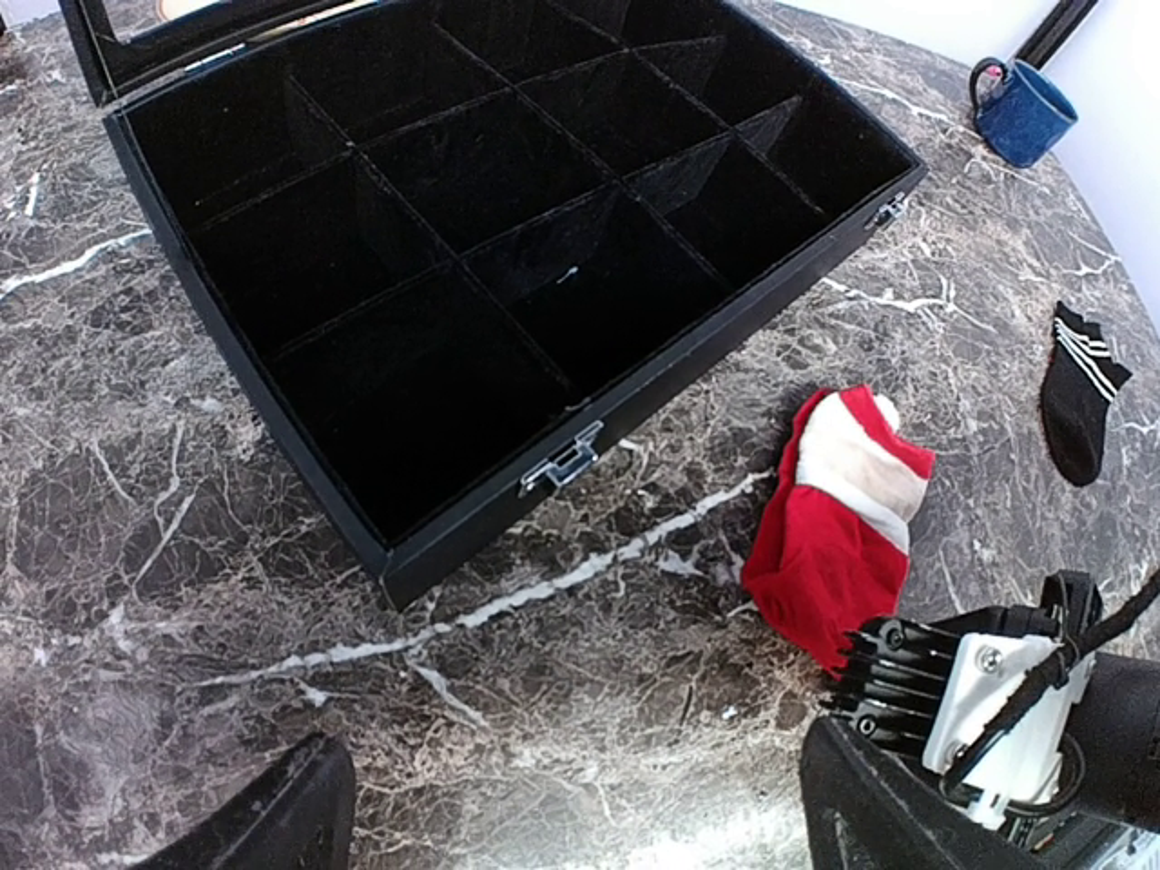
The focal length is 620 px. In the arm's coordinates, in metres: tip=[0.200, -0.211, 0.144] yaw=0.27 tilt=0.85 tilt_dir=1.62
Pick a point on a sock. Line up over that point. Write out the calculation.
Sock: at (827, 566)
Spot straight below the gripper: (490, 725)
Gap right in the image ~ 0.134 m
Gap up in the image ~ 0.057 m
Image right, in the arm's axes = (cos(yaw), sin(yaw)) = (cos(0.27), sin(0.27)) = (0.964, 0.267)
Image up, in the arm's axes = (-sin(yaw), cos(yaw)) = (-0.267, 0.964)
Move = gap right * image right + gap up * image up = 0.134 * (0.964, 0.267) + 0.057 * (-0.267, 0.964) = (0.114, 0.091) m
New position = tip + move = (0.200, -0.211) + (0.114, 0.091) = (0.314, -0.120) m
Distance to move = sqrt(0.114**2 + 0.091**2) = 0.146 m
Lined up already (within 0.02 m)? 0.146 >= 0.02, so no
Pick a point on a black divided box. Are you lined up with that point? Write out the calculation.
Black divided box: at (537, 272)
Spot straight below the gripper: (490, 725)
Gap right in the image ~ 0.014 m
Gap up in the image ~ 0.187 m
Image right, in the arm's axes = (cos(yaw), sin(yaw)) = (cos(0.27), sin(0.27)) = (0.964, 0.267)
Image up, in the arm's axes = (-sin(yaw), cos(yaw)) = (-0.267, 0.964)
Move = gap right * image right + gap up * image up = 0.014 * (0.964, 0.267) + 0.187 * (-0.267, 0.964) = (-0.036, 0.184) m
New position = tip + move = (0.200, -0.211) + (-0.036, 0.184) = (0.164, -0.027) m
Distance to move = sqrt((-0.036)**2 + 0.184**2) = 0.187 m
Lined up (within 0.02 m)? 0.187 >= 0.02, so no
